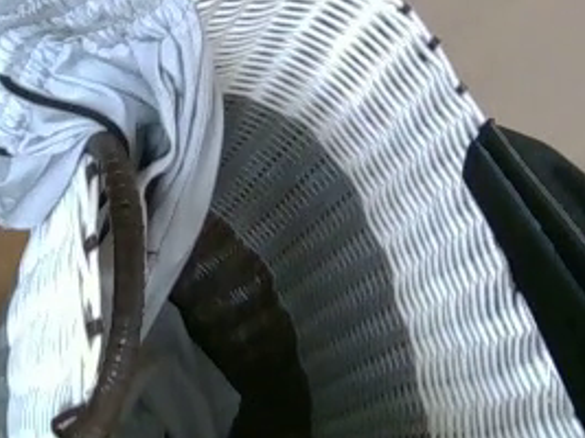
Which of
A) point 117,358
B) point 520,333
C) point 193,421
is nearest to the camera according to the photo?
point 117,358

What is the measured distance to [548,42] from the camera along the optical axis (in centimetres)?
76.2

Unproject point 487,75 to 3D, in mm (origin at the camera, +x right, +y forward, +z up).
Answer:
(207, 817, 156)

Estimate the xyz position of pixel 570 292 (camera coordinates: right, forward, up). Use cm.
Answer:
(4.6, 13.3, -1.2)

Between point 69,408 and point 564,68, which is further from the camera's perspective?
point 564,68

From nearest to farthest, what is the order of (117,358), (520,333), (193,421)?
(117,358) → (520,333) → (193,421)

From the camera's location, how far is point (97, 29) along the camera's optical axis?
30.0 centimetres

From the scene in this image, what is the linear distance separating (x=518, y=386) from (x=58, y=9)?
0.37 m

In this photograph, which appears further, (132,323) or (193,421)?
(193,421)

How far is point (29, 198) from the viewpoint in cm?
35.3

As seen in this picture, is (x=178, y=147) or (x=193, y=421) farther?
(x=193, y=421)

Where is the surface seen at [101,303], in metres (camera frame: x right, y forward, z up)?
(-0.084, 0.310, -0.038)

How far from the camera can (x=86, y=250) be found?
0.32 metres

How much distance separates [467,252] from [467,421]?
0.12m

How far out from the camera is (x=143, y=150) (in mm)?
322

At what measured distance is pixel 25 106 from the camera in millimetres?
321

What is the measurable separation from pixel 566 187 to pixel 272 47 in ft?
1.49

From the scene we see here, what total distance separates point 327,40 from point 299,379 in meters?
0.33

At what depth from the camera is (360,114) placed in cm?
60.8

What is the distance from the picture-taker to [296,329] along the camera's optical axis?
0.73 m

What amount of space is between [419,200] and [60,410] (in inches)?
13.63

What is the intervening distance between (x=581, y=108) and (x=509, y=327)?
43.6cm

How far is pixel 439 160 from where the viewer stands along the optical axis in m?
0.56
